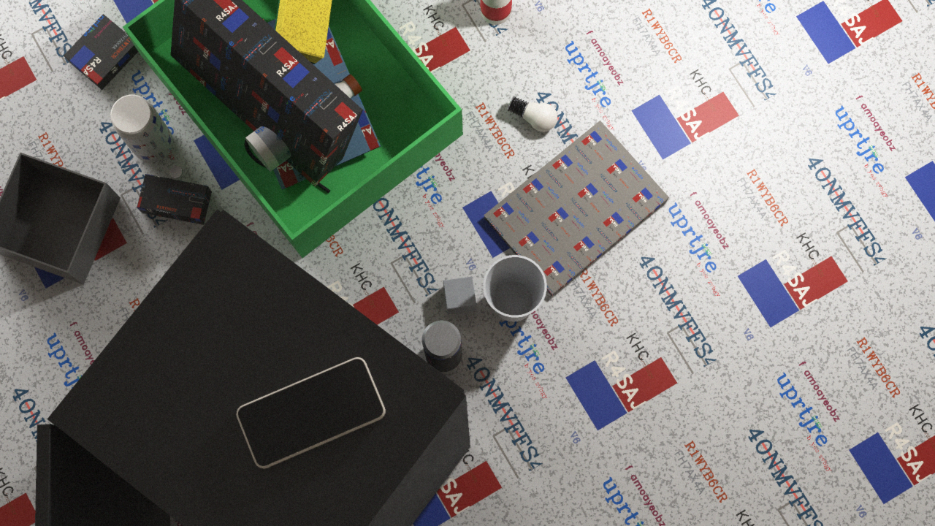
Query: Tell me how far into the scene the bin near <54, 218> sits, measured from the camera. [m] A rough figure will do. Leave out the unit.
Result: 2.2
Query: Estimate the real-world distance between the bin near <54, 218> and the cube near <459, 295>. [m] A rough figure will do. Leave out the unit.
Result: 0.6
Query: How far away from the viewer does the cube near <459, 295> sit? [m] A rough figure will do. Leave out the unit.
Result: 2.1
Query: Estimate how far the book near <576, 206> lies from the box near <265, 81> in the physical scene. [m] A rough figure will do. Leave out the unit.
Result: 0.5
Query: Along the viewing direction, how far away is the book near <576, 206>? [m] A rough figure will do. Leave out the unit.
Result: 2.2
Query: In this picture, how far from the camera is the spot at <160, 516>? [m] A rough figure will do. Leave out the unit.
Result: 2.0
